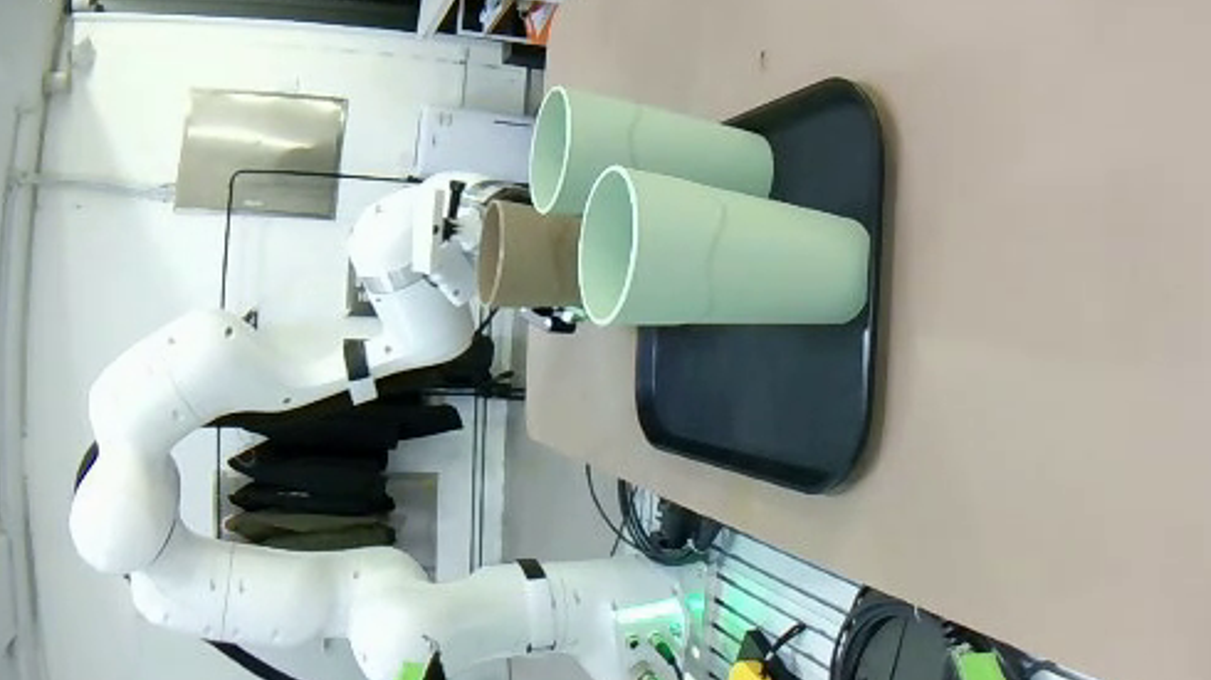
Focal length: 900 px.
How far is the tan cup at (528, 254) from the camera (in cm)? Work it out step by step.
Real span ≈ 7.7 cm
Endpoints: (528, 206), (528, 305)
Apparent span = 305 − 206 = 99 px
Depth = focal length × real span / apparent span = 900 × 7.7 / 99 = 70.0 cm
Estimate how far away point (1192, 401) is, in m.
0.324
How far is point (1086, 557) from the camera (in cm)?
37.2
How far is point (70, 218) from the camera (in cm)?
345.1
